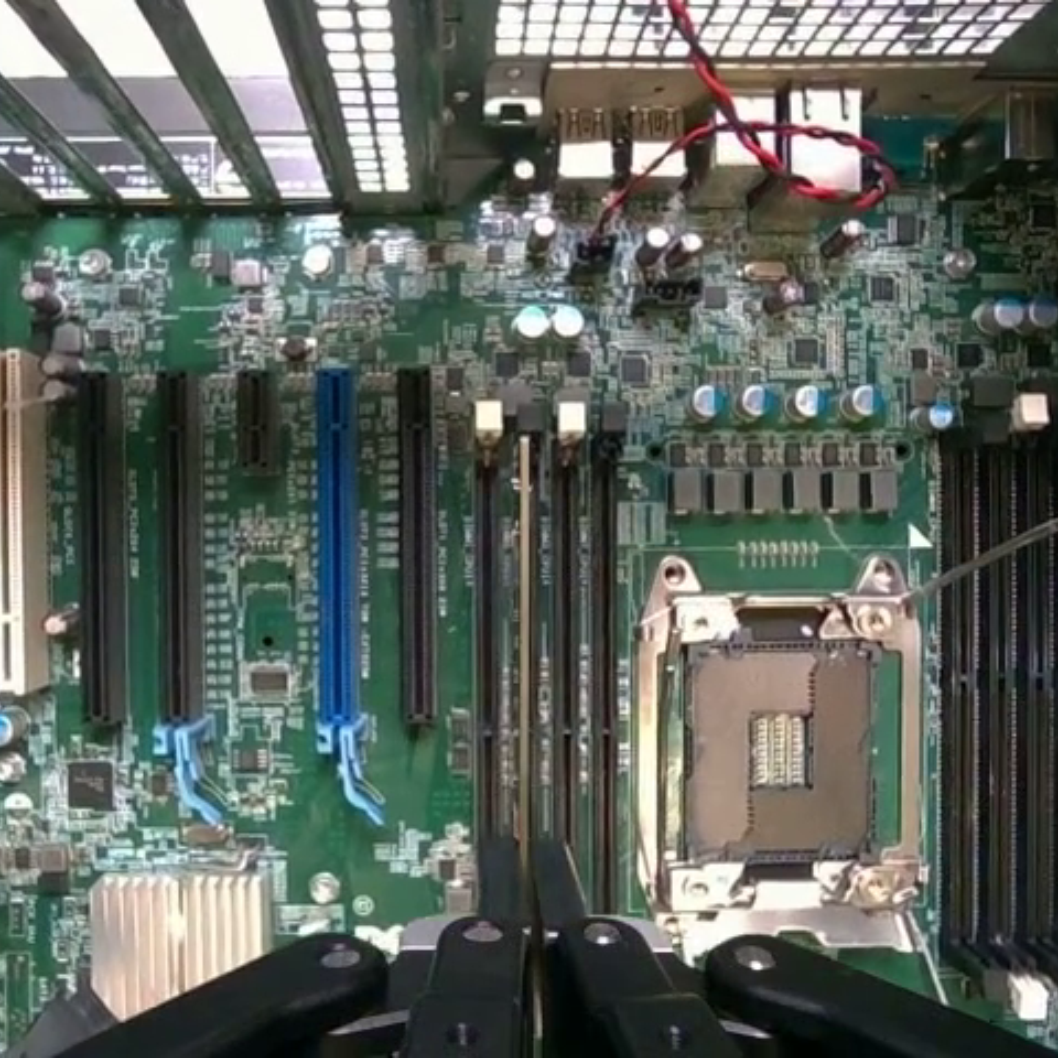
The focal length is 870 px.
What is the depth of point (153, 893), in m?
0.222
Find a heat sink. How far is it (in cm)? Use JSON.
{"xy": [175, 940], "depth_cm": 22.3}
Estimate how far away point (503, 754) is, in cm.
22.9
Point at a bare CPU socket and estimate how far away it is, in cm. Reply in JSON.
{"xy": [783, 739], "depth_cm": 23.0}
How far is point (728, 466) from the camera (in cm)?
23.0
